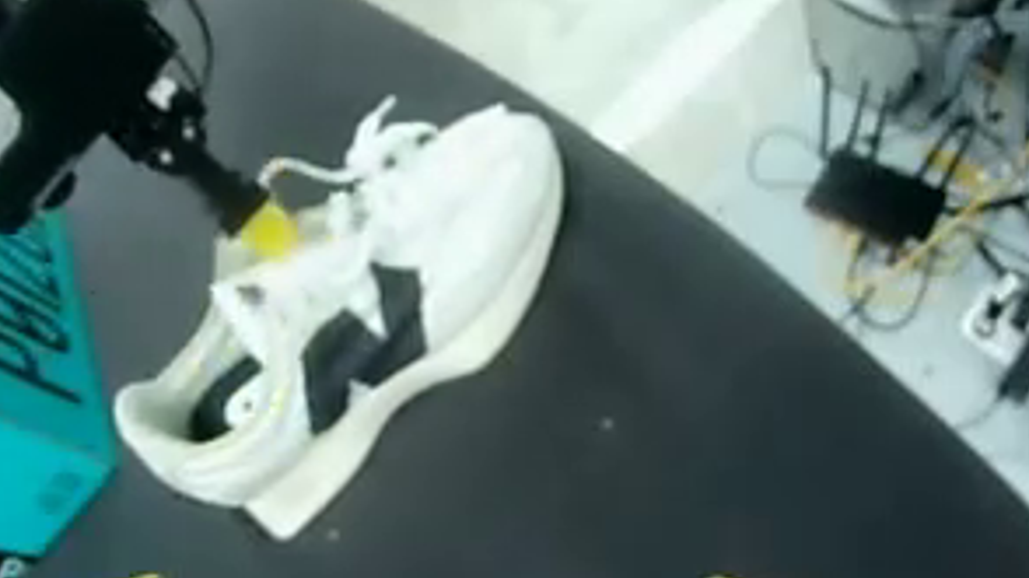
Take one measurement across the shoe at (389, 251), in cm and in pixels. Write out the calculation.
True size ≈ 26.1 cm
Edges: (225, 501), (483, 110)
Size in the image = √((483 − 225)² + (501 − 110)²) = 468 px
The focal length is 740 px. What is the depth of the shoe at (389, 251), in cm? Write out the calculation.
Depth = focal length × true size / size in the image = 740 × 26.1 / 468 = 41.3 cm
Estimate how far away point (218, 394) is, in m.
0.409
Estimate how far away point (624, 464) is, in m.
0.344
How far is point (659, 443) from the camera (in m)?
0.339
